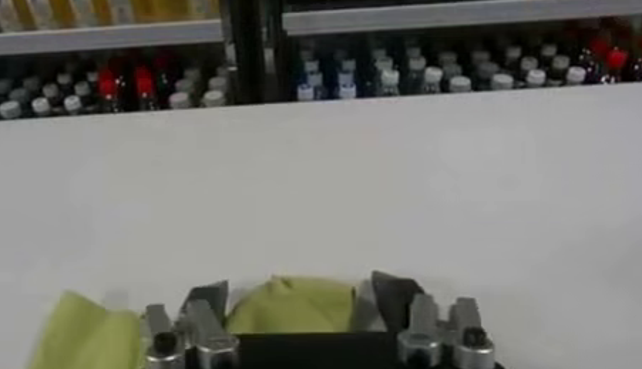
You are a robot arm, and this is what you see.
the spot at pixel (366, 274) camera depth	9.5 inches.
the T-shirt @ (288, 304) camera depth	8.6 inches.
the spot at pixel (412, 231) camera depth	10.5 inches.
the spot at pixel (181, 185) camera depth	12.1 inches.
the spot at pixel (325, 9) camera depth	32.8 inches.
